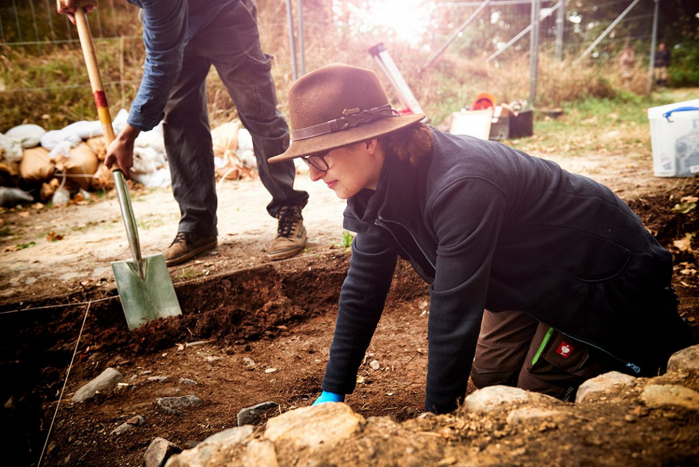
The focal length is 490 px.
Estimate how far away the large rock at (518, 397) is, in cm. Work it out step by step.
Opposite edges: (464, 410), (557, 399)
Physical span ~ 24.0 cm
Span in the image = sqrt((557 - 464)**2 + (410 - 399)**2) = 94 px
Distance from the camera = focal length * physical span / span in the image = 490 * 24.0 / 94 = 125.1 cm
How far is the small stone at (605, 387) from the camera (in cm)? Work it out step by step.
Opposite edges: (575, 399), (636, 378)
Physical span ~ 17.2 cm
Span in the image = sqrt((636 - 575)**2 + (399 - 378)**2) = 65 px
Distance from the camera = focal length * physical span / span in the image = 490 * 17.2 / 65 = 129.7 cm
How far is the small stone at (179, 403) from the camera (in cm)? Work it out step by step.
Opposite edges: (158, 405), (202, 401)
Physical span ~ 18.8 cm
Span in the image = sqrt((202 - 158)**2 + (405 - 401)**2) = 44 px
Distance from the camera = focal length * physical span / span in the image = 490 * 18.8 / 44 = 209.4 cm
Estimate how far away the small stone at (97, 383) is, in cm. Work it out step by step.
Opposite edges: (74, 402), (118, 370)
Physical span ~ 25.4 cm
Span in the image = sqrt((118 - 74)**2 + (402 - 370)**2) = 54 px
Distance from the camera = focal length * physical span / span in the image = 490 * 25.4 / 54 = 230.5 cm
